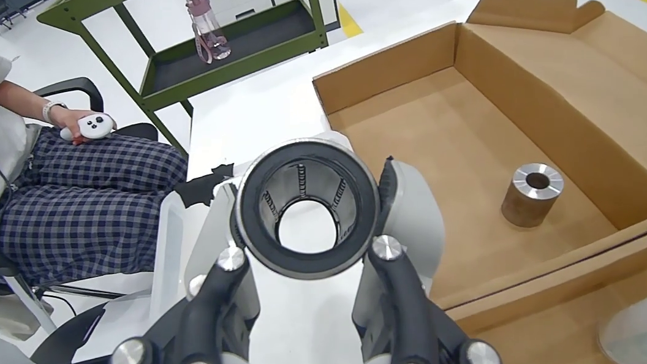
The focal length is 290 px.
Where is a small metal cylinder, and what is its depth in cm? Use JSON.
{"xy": [537, 185], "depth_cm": 25.0}
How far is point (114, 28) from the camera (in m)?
3.06
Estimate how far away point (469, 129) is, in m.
0.35
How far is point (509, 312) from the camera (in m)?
0.21
